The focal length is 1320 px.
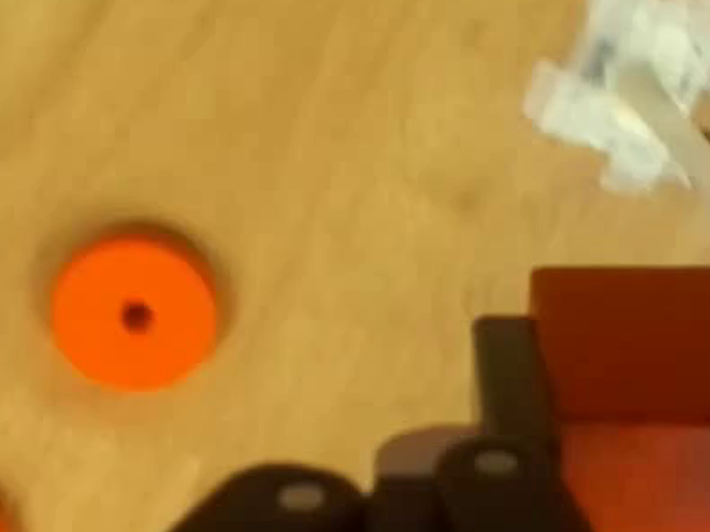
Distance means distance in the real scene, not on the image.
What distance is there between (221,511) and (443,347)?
200mm

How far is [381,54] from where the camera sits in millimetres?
288

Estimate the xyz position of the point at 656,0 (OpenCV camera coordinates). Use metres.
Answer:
(0.067, -0.059, 0.288)

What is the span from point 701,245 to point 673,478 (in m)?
0.177

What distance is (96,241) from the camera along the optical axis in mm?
296

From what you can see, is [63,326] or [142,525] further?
[142,525]

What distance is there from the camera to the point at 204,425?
317mm

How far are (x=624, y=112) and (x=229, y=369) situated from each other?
0.109 metres

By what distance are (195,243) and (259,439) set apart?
0.052m

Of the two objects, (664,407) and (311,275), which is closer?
(664,407)

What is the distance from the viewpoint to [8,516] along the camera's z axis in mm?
321

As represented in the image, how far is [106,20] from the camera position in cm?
28.2

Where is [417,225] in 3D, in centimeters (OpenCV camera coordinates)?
(1.5, -0.9, 30.3)

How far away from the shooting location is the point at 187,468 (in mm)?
321

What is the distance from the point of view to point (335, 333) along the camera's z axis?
1.020ft

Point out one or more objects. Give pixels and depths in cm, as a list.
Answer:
- orange-red block (694, 509): 14.4 cm

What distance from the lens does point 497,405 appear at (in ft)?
0.463
